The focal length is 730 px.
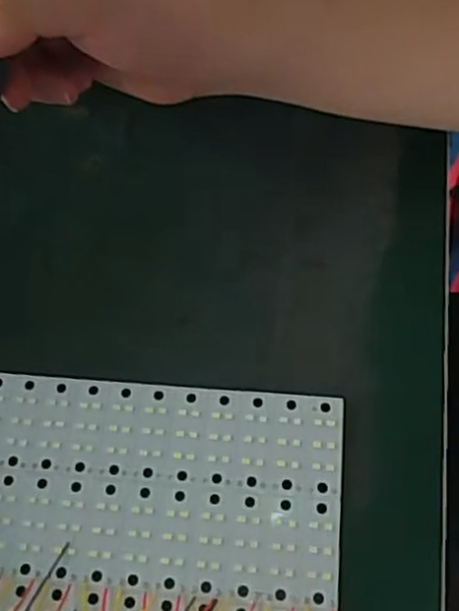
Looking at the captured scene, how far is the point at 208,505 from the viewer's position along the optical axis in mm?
332

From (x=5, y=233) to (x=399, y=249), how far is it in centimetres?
21.1

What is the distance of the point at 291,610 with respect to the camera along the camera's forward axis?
1.028 feet

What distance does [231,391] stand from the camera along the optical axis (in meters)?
0.352

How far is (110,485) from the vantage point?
0.337 meters

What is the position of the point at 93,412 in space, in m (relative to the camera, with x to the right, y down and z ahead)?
(-0.066, 0.051, 0.351)

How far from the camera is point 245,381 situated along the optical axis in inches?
13.92

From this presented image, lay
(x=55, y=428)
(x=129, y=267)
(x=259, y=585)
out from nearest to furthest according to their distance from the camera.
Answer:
(x=259, y=585) < (x=55, y=428) < (x=129, y=267)

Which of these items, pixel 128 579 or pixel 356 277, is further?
pixel 356 277

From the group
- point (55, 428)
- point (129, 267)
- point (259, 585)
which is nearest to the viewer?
point (259, 585)

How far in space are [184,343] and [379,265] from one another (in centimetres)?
10.9

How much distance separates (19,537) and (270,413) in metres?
0.127

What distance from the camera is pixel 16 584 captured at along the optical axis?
321mm

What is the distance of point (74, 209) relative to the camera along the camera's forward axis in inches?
15.65

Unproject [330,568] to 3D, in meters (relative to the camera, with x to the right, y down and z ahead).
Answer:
(0.044, 0.114, 0.319)

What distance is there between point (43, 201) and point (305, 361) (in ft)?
0.555

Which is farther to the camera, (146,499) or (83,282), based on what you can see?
(83,282)

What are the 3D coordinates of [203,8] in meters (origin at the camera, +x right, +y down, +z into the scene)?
(-0.010, -0.113, 0.271)

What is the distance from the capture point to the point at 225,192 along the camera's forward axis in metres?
0.403

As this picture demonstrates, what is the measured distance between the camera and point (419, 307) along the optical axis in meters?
0.365

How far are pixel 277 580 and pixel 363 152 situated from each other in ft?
0.751

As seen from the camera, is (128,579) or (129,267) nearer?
(128,579)

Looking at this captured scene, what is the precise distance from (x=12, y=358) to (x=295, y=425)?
0.472ft
